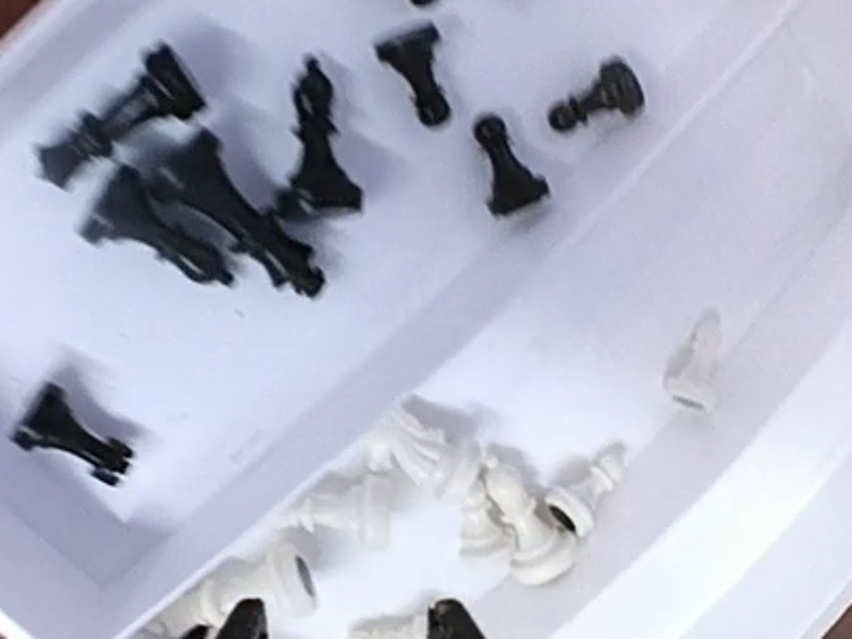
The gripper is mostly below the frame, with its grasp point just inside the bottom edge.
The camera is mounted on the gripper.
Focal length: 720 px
[INFO] lateral correction for the white divided tray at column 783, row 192: right
[INFO] Fingers up or down in cam image for the white divided tray: up
[INFO] lateral correction for the white pawn at column 690, row 372: right
